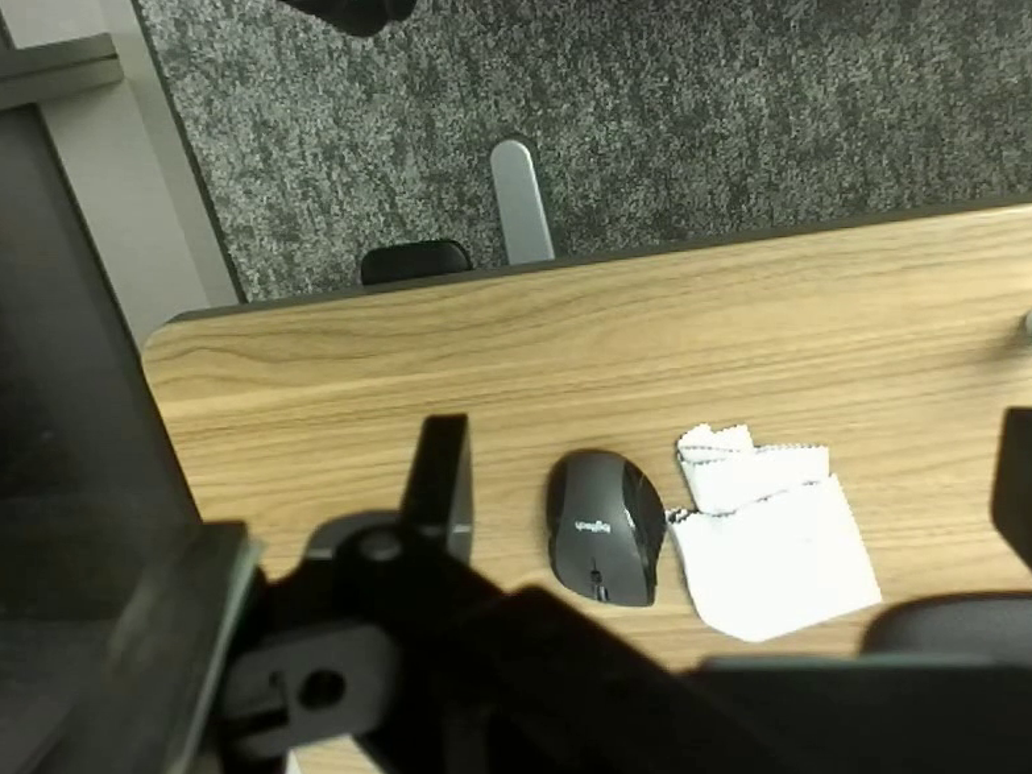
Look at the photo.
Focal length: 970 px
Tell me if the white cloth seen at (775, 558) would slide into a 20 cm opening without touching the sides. Yes.
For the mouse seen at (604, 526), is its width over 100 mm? No.
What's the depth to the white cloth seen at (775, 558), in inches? Around 22.2 in.
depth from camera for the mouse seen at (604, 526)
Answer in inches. Around 21.7 in.
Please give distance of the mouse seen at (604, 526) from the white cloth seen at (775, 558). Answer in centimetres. Around 10.4 cm.
